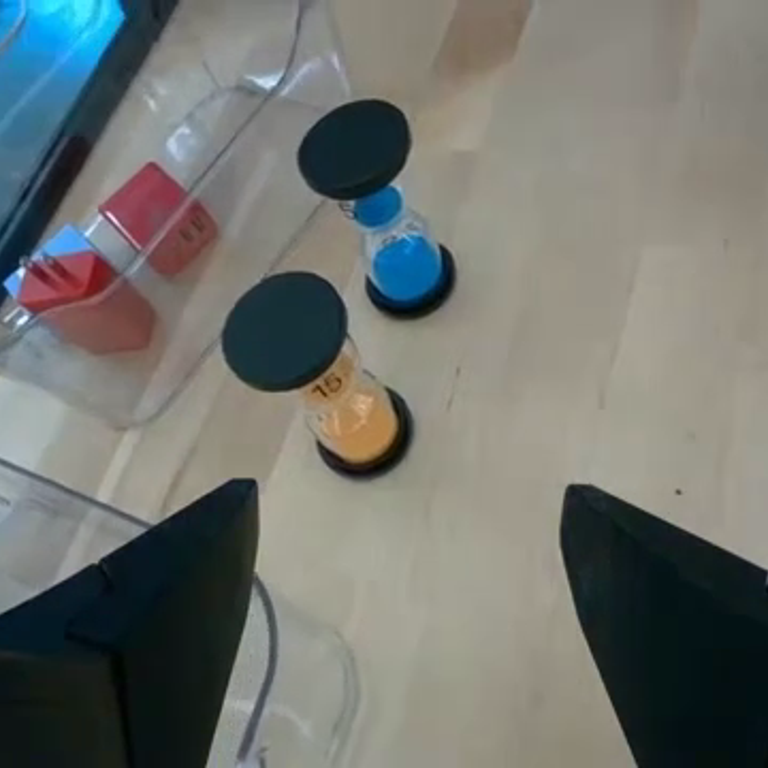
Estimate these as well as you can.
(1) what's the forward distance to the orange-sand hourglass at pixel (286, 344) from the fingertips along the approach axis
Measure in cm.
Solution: ~13.4 cm
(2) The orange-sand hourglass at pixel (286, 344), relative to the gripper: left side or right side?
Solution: Left
